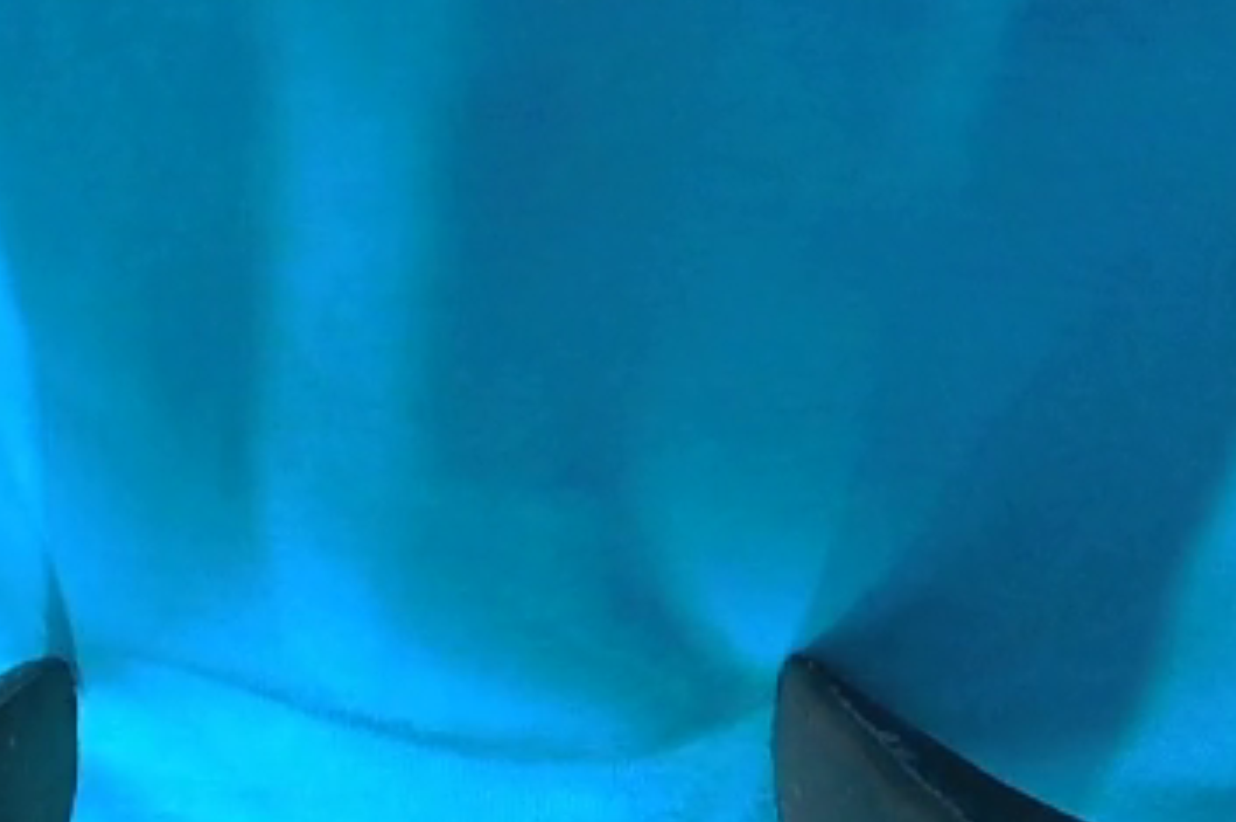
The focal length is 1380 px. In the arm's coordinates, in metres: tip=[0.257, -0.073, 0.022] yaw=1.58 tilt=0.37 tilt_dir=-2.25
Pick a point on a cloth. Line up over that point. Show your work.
Cloth: at (414, 229)
Where the gripper would land: (421, 698)
Offset right in the picture: about 0.000 m
Offset up in the picture: about 0.054 m
Picture right, in the arm's axes = (cos(yaw), sin(yaw)) = (cos(1.58), sin(1.58)) = (-0.009, 1.000)
Picture up, in the arm's axes = (-sin(yaw), cos(yaw)) = (-1.000, -0.009)
Move = offset right * picture right + offset up * picture up = 0.000 * (-0.009, 1.000) + 0.054 * (-1.000, -0.009) = (-0.054, 0.000) m
Goal = tip + move = (0.257, -0.073) + (-0.054, 0.000) = (0.203, -0.073) m
Length of the move = sqrt((-0.054)^2 + 0.000^2) = 0.054 m
Lined up already (within 0.02 m)? 0.054 >= 0.02, so no
